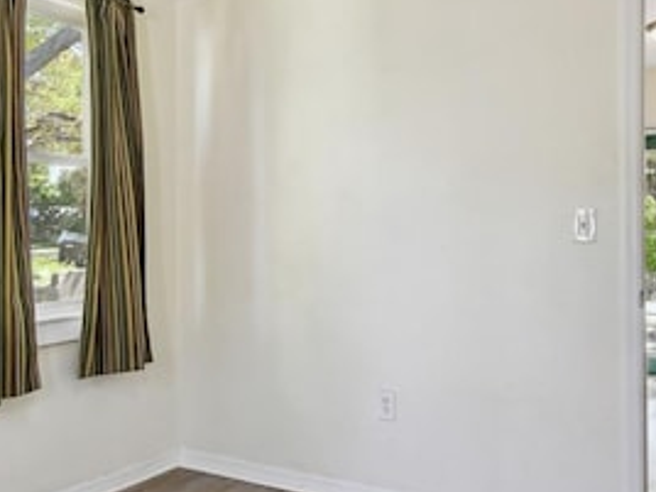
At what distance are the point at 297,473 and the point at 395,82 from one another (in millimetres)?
1886

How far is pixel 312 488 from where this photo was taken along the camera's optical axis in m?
3.37

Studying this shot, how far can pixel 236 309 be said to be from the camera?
3602 mm

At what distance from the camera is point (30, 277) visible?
2847mm

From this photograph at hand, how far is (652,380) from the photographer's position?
565 cm

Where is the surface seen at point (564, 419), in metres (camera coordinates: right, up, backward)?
(0.89, -0.65, -2.71)

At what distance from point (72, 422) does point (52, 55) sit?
1.65m

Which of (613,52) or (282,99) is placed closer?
(613,52)

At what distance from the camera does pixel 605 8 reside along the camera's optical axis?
2.55 meters

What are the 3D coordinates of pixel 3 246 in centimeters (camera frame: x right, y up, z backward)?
(-125, 1, -270)

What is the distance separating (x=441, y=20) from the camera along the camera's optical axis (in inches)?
115

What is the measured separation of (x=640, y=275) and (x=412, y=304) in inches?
36.8

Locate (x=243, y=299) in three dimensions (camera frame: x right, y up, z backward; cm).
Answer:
(-43, -26, -357)

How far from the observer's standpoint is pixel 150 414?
11.9ft

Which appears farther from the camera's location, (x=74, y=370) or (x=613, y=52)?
(x=74, y=370)

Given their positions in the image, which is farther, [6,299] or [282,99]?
[282,99]

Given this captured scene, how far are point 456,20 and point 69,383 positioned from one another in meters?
2.31

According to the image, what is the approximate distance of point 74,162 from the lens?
10.6ft

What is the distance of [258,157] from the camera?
137 inches

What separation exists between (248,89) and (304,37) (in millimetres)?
400

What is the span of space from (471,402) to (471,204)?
81 cm
